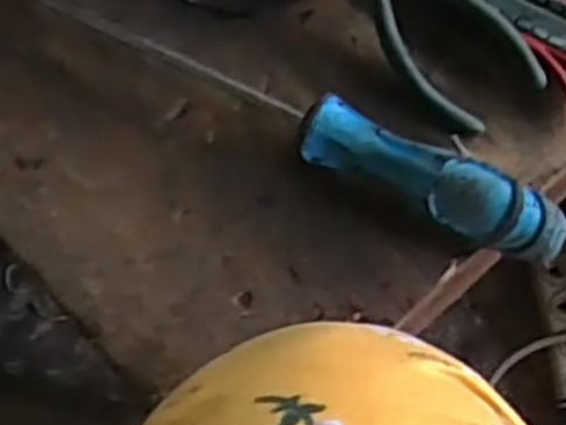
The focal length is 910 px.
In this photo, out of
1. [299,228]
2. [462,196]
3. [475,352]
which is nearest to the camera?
[462,196]

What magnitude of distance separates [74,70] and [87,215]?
0.070m

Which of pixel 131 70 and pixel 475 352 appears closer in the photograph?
pixel 131 70

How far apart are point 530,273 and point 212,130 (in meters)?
0.370

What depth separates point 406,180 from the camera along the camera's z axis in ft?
1.162

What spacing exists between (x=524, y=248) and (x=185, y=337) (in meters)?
0.139

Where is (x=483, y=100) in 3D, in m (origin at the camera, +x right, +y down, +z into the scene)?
(0.087, -0.049, 0.391)

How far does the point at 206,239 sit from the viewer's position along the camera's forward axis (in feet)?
1.249

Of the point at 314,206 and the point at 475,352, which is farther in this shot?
the point at 475,352

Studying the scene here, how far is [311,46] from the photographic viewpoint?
0.404 metres

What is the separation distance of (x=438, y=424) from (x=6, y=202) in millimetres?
229

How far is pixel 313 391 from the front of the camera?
22.7cm

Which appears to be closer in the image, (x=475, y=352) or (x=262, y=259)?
(x=262, y=259)

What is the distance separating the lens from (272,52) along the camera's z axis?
1.327 ft

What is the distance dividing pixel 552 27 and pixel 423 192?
0.322ft

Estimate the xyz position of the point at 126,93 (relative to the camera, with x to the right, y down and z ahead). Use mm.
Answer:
(-68, -52, 405)

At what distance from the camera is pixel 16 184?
1.287 feet

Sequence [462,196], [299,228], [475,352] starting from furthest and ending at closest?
[475,352]
[299,228]
[462,196]

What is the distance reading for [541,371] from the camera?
2.201 ft

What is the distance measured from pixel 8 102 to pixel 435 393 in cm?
24.9

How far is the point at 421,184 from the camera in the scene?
35.2 cm

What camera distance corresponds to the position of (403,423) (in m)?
0.226

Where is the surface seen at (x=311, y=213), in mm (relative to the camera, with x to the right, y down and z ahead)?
(12, 1, 384)
